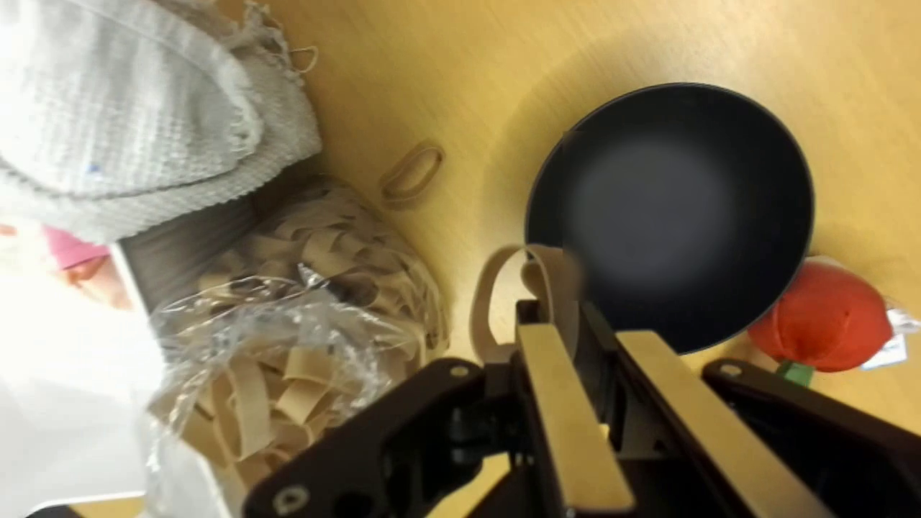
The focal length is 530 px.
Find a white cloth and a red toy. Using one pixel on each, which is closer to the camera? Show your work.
White cloth: pixel (130, 115), depth ≈ 22.8 cm
Red toy: pixel (824, 317), depth ≈ 33.8 cm
Depths: 22.8 < 33.8
Closer: white cloth
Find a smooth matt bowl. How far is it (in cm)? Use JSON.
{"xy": [663, 215], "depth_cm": 38.0}
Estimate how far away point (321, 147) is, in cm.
35.1
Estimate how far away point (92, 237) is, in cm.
23.8
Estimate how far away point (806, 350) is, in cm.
35.1
